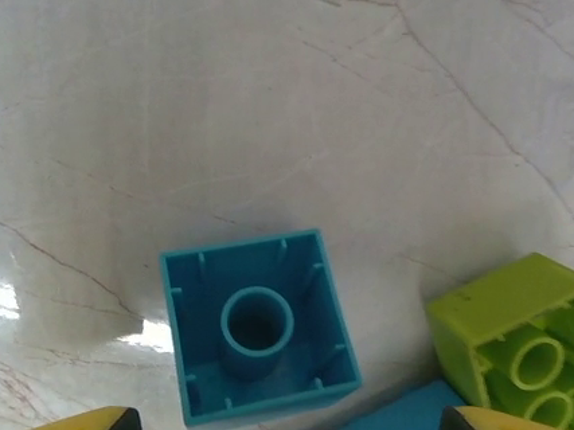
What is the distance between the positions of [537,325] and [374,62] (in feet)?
0.234

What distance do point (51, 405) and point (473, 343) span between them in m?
0.091

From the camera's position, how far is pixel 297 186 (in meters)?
0.112

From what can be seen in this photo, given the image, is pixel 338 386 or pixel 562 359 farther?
pixel 562 359

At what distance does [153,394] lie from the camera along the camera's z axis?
117 mm

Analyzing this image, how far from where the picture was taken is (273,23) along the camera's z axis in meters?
0.102

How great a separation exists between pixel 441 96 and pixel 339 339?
0.057 m

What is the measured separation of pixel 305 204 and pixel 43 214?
5.2 centimetres

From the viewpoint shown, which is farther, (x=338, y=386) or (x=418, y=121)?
(x=418, y=121)

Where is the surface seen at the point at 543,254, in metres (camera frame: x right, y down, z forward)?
(0.061, 0.010, 0.125)

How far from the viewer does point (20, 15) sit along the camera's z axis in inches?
3.57

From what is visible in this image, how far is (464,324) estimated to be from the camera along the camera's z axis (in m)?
0.114

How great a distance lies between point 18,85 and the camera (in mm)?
93

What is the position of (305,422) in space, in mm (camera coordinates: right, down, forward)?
(5, 52, 129)

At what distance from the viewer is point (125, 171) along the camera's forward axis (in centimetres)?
10.2

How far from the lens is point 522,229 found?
0.130m

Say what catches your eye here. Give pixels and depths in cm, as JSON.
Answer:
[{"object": "upturned blue lego", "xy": [258, 328], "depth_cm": 11.1}]
